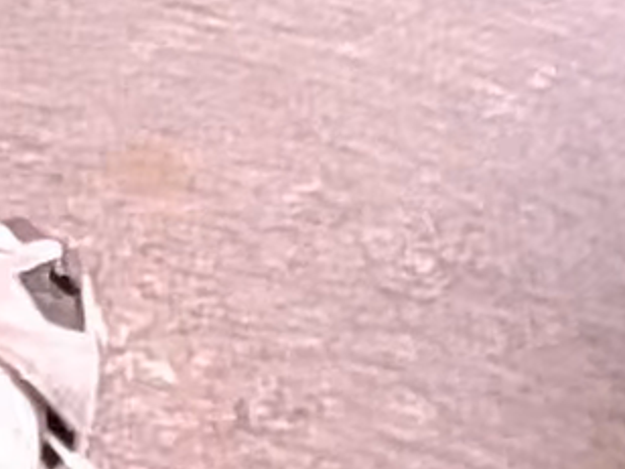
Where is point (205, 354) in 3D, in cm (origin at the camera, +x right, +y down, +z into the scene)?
(-7.7, 8.6, 113.4)

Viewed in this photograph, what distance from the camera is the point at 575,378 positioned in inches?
45.13

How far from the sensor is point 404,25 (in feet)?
4.605

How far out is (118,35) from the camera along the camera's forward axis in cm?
137.5

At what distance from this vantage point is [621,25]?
1417 millimetres

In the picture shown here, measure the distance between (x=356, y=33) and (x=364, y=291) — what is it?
30.1 cm

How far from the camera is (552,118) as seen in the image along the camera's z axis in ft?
4.350

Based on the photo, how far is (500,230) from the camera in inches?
48.76

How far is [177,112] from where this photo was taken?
1.314m

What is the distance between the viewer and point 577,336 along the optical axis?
1172 millimetres

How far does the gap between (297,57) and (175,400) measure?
38.8 cm

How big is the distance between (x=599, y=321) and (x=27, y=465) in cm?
59.2

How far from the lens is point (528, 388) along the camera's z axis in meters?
1.139

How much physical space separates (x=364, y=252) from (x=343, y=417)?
15.4 cm

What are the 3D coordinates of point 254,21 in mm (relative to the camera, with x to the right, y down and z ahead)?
(-51, -191, 1401)

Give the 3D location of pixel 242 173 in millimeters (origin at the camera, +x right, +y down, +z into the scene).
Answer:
(-56, -49, 1266)

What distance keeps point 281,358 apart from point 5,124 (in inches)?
12.75
